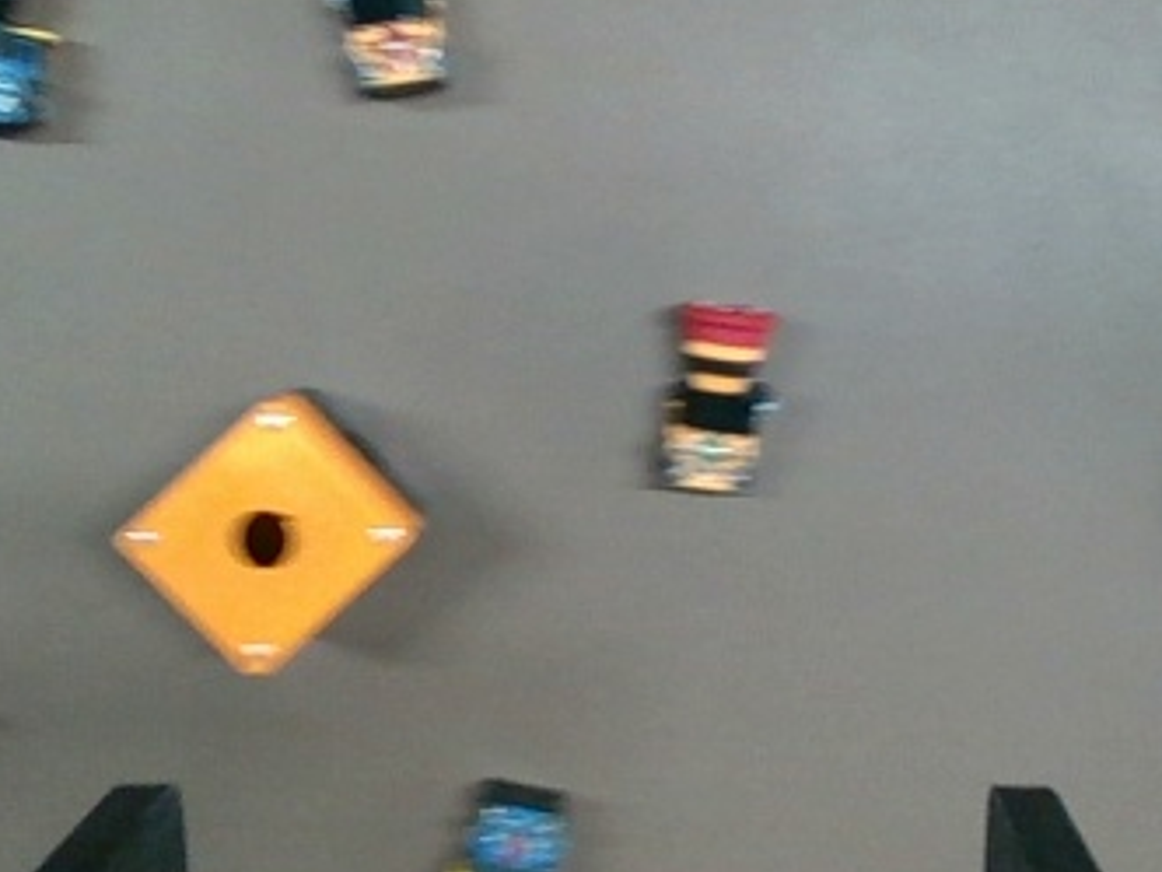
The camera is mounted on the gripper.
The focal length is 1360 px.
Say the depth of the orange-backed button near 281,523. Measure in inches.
About 19.9 in.
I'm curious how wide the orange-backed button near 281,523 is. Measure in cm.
Around 8.7 cm, I'd say.
